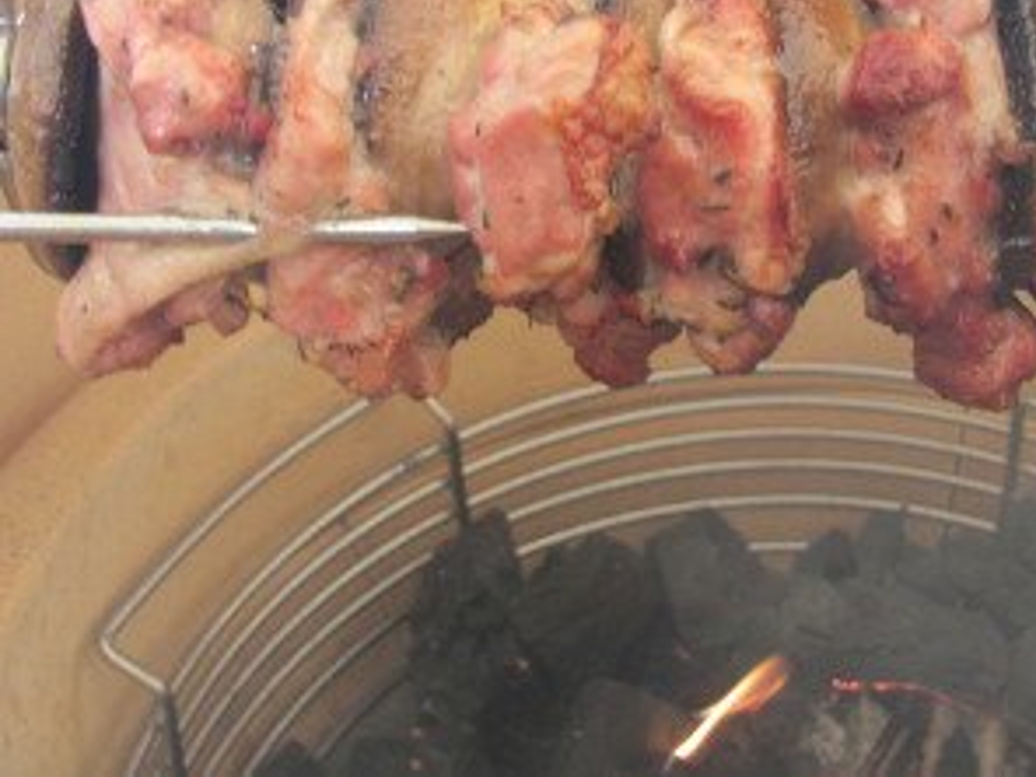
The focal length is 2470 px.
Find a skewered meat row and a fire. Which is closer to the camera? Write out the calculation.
Skewered meat row: pixel (771, 89), depth ≈ 51.9 cm
Fire: pixel (736, 701), depth ≈ 75.7 cm
Compare the depths: 51.9 < 75.7
Answer: skewered meat row
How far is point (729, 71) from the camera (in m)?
0.518
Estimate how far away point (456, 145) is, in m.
0.516
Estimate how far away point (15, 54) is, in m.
0.526
